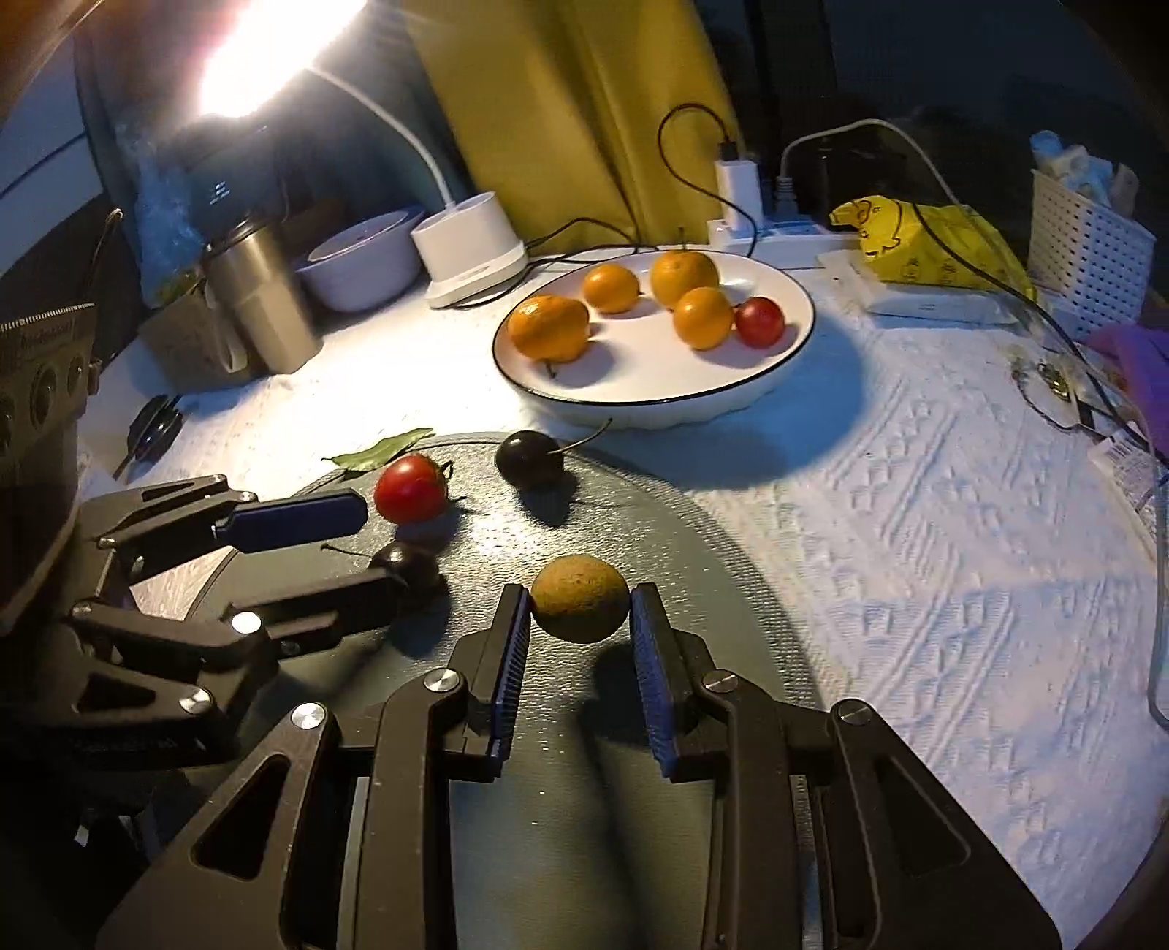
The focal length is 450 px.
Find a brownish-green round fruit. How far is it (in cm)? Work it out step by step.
Location: (578, 592)
Edge pixels: (580, 555), (580, 642)
Apparent size = 642 - 555 = 87 px
Actual size ~ 2.4 cm
Depth = focal length * actual size / apparent size = 450 * 2.4 / 87 = 12.4 cm
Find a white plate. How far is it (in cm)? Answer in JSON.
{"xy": [639, 377], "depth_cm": 22.8}
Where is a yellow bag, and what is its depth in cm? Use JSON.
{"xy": [899, 248], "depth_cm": 20.0}
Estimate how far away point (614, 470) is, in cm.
19.1
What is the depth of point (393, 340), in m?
0.360
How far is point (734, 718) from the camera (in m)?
0.065
